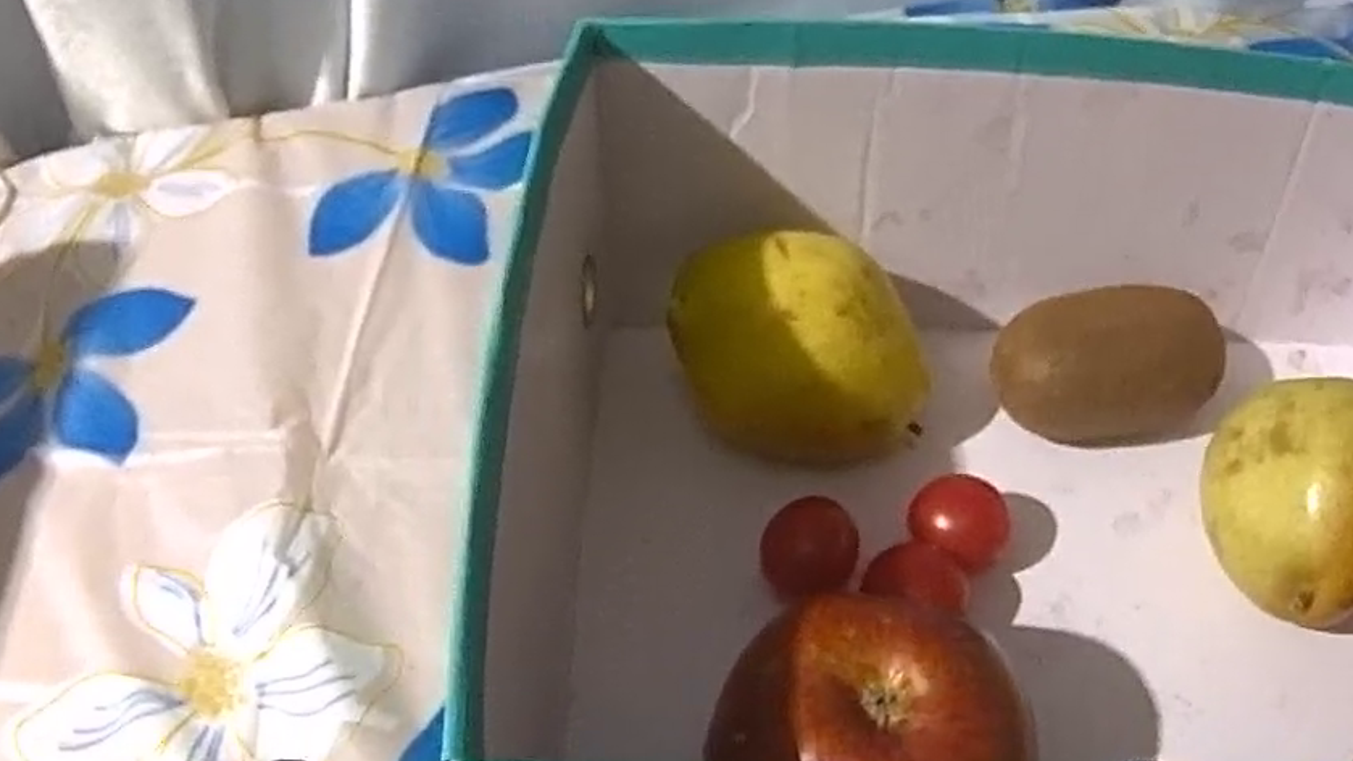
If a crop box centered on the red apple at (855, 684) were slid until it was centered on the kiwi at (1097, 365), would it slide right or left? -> Right.
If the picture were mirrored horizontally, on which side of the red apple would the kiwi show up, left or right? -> Left.
